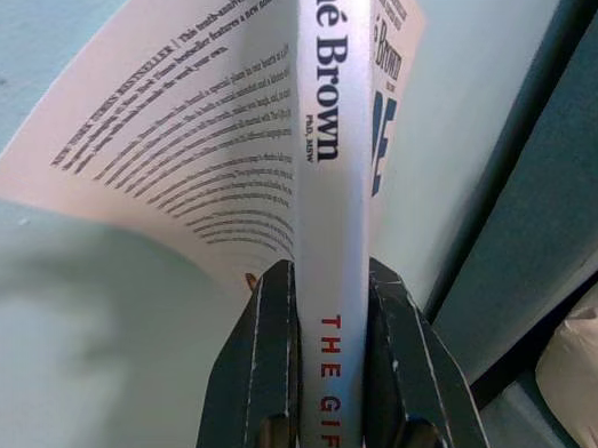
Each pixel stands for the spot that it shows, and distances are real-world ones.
- How far is the point at (310, 225) to the point at (584, 316)? Answer in a sentence.
- The point at (310, 225) and the point at (584, 316) are 56.3 centimeters apart.
- Nearer to camera: the point at (105, 111), or the point at (281, 423)? Answer in a sentence.
- The nearer to the camera, of the point at (105, 111) and the point at (281, 423), is the point at (281, 423).
- Straight-line distance, the point at (513, 302) to the point at (105, 111)? Answer in a sentence.
- Measured point to point, the point at (513, 302) and the point at (105, 111) are 45.7 centimeters apart.
- distance the point at (281, 423) and the point at (134, 153)
Answer in a sentence.
- A straight line from the point at (281, 423) to the point at (134, 153) would be 11.7 centimeters long.
- Is it the point at (134, 153) or the point at (297, 62) that's closer to the camera? Answer in a sentence.
- Between the point at (134, 153) and the point at (297, 62), the one that comes first in depth is the point at (297, 62).
- How far is the point at (584, 316) from me, looking through this camera? Answer in a sentence.
- From the lens, the point at (584, 316) is about 52.6 centimeters away.
